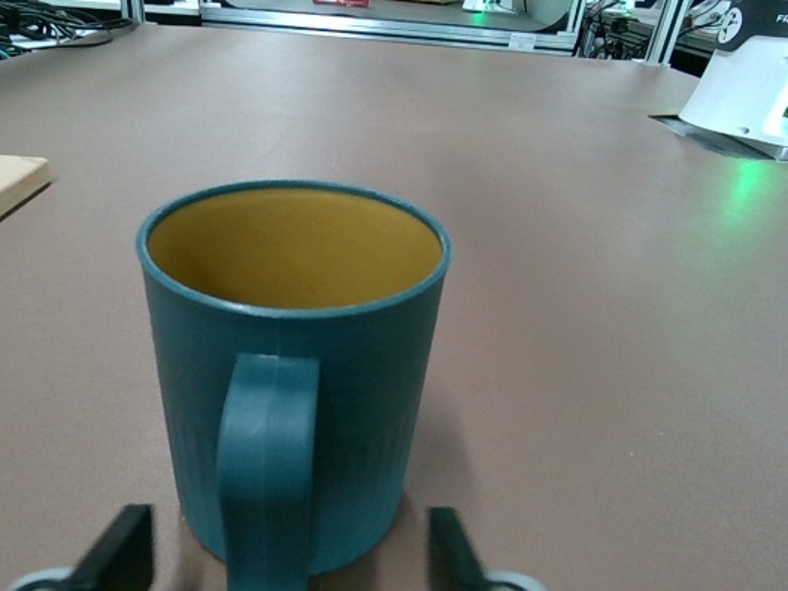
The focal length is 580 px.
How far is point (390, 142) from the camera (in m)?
0.590
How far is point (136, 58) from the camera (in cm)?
92.4
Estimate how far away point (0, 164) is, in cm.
41.6
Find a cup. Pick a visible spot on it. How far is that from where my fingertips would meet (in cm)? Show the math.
Where the fingertips would meet: at (292, 525), depth ≈ 16.4 cm
Cup: at (296, 375), depth ≈ 12.1 cm
Ahead = object depth − fingertip depth = 12.1 − 16.4 = -4.3 cm
Right of the fingertips ≈ 0.4 cm
Down from the fingertips ≈ -4.8 cm
Straight-line distance = √(ahead² + right² + down²) = √((-4.3)² + 0.4² + (-4.8)²) = 6.5 cm
